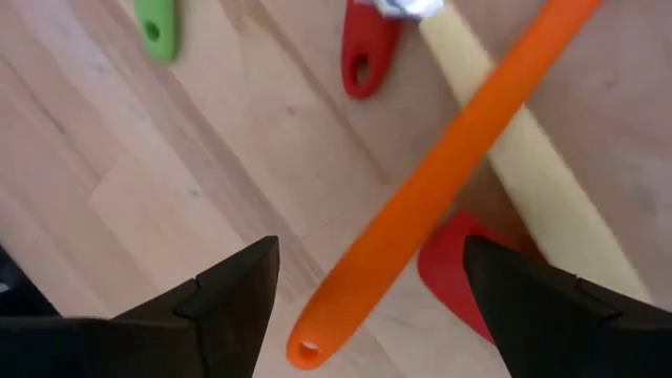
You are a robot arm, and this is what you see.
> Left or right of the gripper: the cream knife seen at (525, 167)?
right
